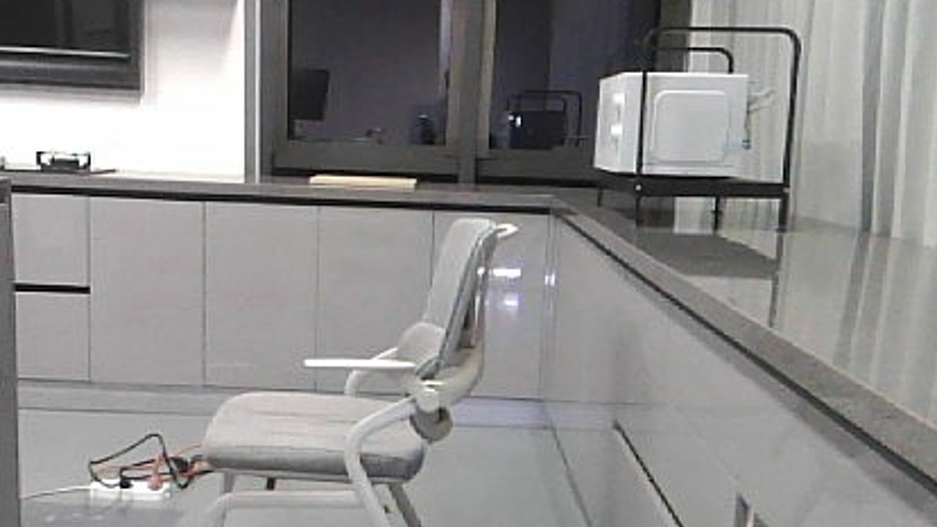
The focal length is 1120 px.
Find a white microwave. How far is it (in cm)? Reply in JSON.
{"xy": [693, 127], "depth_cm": 265.2}
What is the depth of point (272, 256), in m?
3.91
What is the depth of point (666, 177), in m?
2.62
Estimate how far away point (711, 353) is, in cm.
156.3
